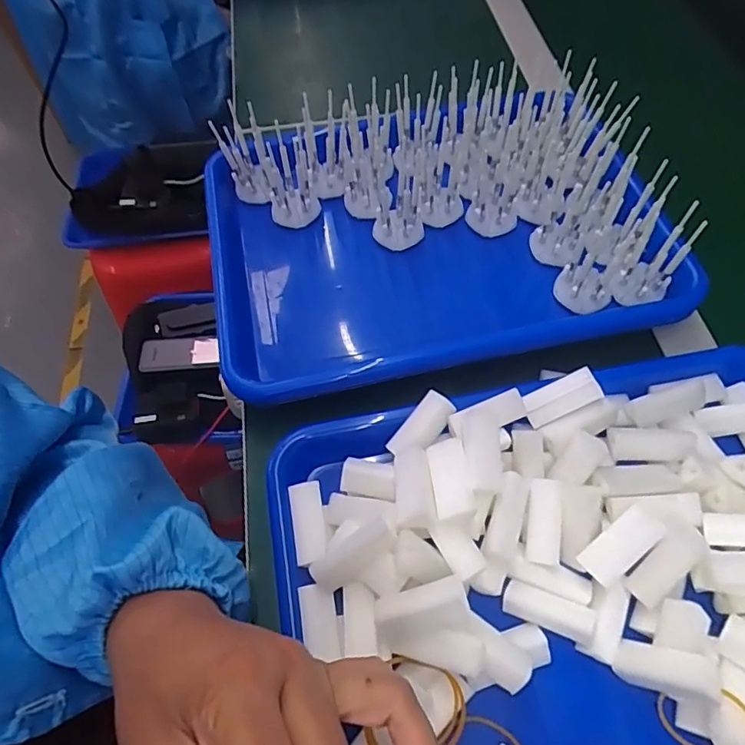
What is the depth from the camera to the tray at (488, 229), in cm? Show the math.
Opposite edges: (217, 299), (699, 203)
Actual size across the line of sight ≈ 36.3 cm
Apparent size = √((699 − 217)² + (299 − 203)²) = 491 px
Focal length ≈ 540 px
Depth = focal length × actual size ÷ apparent size = 540 × 36.3 ÷ 491 = 39.9 cm
